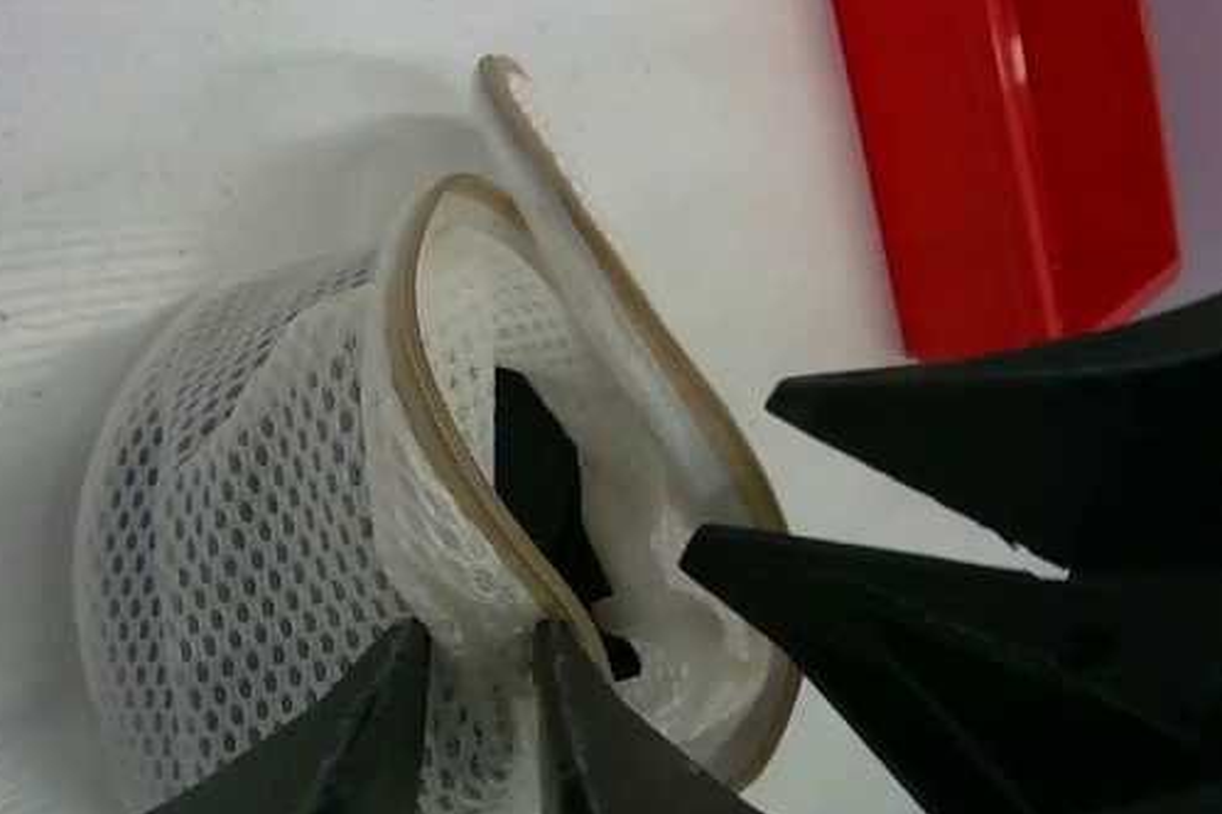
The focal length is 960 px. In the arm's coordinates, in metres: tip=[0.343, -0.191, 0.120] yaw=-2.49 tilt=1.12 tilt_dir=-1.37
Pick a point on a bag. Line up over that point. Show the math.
Bag: at (300, 484)
Going straight down, the gripper lands at: (495, 631)
Offset right in the picture ≈ -0.017 m
Offset up in the picture ≈ 0.023 m
Picture right, in the arm's axes = (cos(yaw), sin(yaw)) = (cos(-2.49), sin(-2.49)) = (-0.795, -0.606)
Picture up, in the arm's axes = (-sin(yaw), cos(yaw)) = (0.606, -0.795)
Move = offset right × picture right + offset up × picture up = -0.017 × (-0.795, -0.606) + 0.023 × (0.606, -0.795) = (0.027, -0.008) m
Goal = tip + move = (0.343, -0.191) + (0.027, -0.008) = (0.370, -0.199) m
Length of the move = √(0.027² + (-0.008)²) = 0.028 m
Lined up to begin with (within 0.02 m)? 0.028 ≥ 0.02, so no
